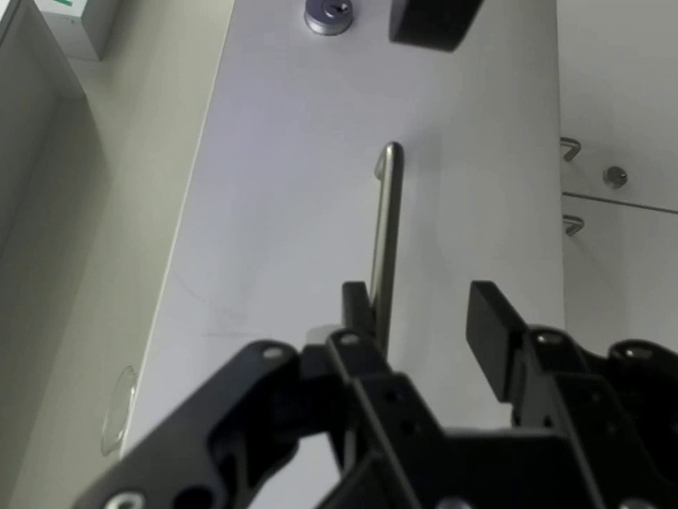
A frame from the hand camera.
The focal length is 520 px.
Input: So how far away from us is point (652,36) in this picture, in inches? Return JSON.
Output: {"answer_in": 25}
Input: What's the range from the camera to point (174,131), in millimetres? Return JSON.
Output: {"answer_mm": 1133}
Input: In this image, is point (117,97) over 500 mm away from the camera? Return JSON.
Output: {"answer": true}
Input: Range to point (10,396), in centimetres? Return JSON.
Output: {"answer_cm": 91}
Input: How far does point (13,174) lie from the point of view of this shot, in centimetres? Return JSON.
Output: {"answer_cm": 99}
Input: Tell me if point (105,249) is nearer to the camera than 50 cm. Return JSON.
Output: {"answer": false}
